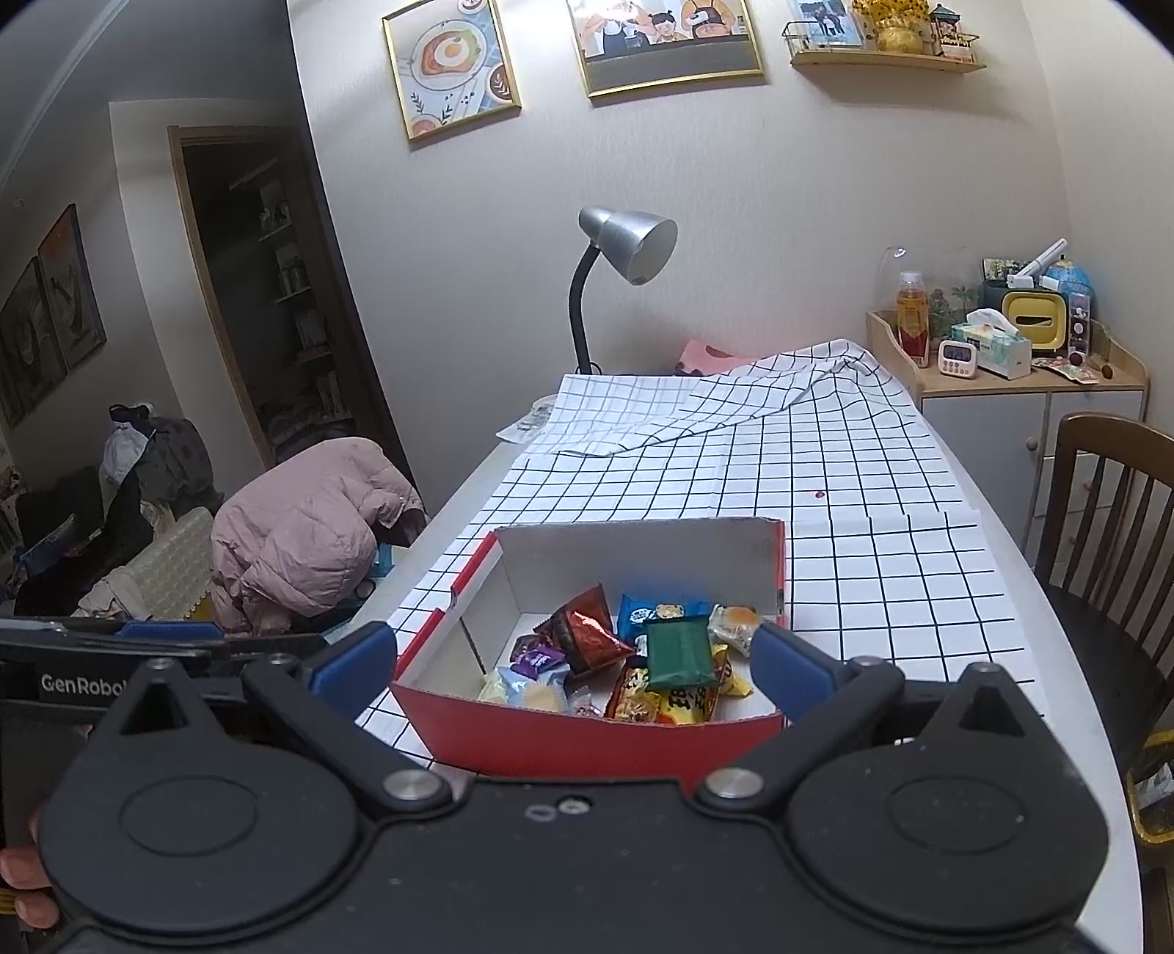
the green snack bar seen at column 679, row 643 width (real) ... 4.6 centimeters
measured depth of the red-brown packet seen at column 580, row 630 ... 45.8 centimeters
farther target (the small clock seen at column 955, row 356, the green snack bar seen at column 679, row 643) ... the small clock
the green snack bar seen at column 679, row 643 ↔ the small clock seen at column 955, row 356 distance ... 82.4 centimeters
